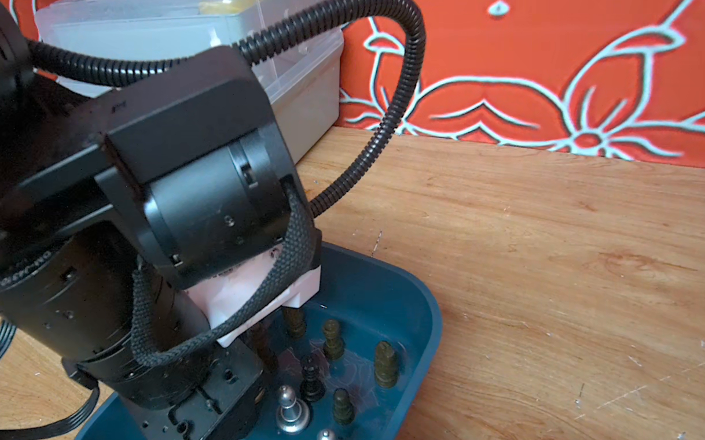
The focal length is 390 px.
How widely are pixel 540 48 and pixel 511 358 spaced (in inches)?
13.58

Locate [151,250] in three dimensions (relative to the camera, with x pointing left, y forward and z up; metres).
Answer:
(0.068, 0.120, -0.009)

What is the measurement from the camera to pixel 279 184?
5.11 inches

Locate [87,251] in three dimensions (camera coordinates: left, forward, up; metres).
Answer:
(0.091, 0.119, -0.010)

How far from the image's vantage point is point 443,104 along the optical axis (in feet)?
1.91

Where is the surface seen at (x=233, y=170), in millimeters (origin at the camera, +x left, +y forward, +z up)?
(40, 125, 15)

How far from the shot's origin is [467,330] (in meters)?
0.33

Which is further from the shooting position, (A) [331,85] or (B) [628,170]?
(A) [331,85]

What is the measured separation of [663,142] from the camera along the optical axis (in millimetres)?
498

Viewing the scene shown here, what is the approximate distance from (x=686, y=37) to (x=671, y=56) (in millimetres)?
17

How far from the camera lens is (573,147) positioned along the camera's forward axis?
21.11 inches

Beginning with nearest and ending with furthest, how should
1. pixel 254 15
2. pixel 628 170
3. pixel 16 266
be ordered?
pixel 16 266 < pixel 254 15 < pixel 628 170

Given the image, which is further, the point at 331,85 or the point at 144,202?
the point at 331,85

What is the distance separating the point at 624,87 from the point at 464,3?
19.0 cm

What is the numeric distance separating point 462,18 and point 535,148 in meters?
0.18

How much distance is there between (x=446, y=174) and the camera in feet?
1.65

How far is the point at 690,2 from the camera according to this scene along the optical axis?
1.432 feet

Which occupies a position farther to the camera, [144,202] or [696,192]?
[696,192]

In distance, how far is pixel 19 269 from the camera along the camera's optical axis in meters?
0.11

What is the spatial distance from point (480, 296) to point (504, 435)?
0.379 feet

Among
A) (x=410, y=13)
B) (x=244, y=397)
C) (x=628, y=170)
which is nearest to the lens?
(x=410, y=13)

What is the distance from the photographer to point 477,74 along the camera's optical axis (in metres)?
0.55

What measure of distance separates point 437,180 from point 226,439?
382 mm
